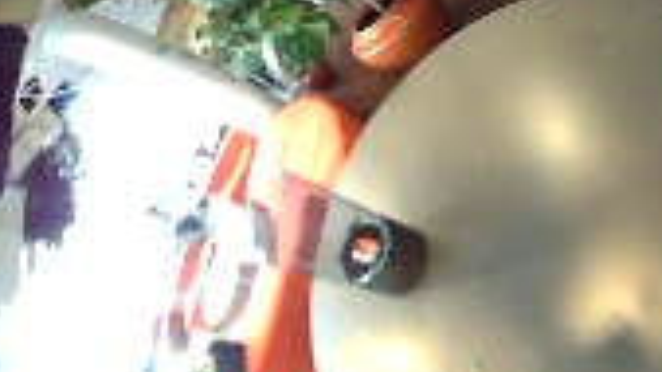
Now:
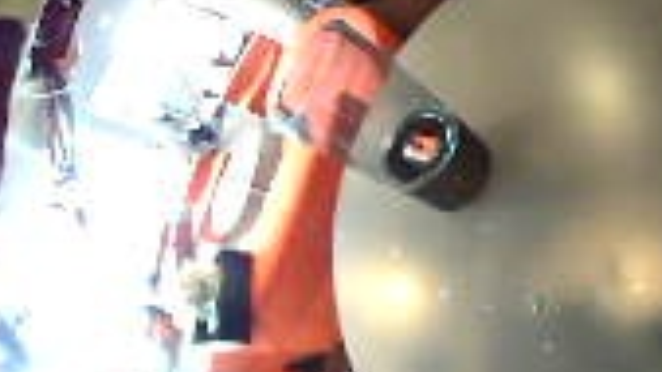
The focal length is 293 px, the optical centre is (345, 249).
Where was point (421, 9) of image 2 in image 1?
[377, 93]
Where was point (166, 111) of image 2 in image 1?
[152, 203]
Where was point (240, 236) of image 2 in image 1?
[232, 325]
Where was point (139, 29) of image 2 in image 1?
[122, 124]
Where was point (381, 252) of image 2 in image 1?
[352, 336]
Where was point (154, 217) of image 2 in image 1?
[147, 308]
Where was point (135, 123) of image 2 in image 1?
[123, 215]
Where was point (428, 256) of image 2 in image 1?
[388, 336]
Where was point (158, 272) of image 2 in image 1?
[153, 363]
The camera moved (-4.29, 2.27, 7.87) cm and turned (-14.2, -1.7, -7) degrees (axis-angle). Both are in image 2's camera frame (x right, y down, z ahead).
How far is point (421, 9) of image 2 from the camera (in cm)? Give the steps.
In image 1: (377, 93)
Lens distortion: too large to triangulate
Depth ≈ 166.6 cm
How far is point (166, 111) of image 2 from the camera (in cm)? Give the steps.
In image 1: (152, 203)
Lens distortion: too large to triangulate
Depth ≈ 398.8 cm
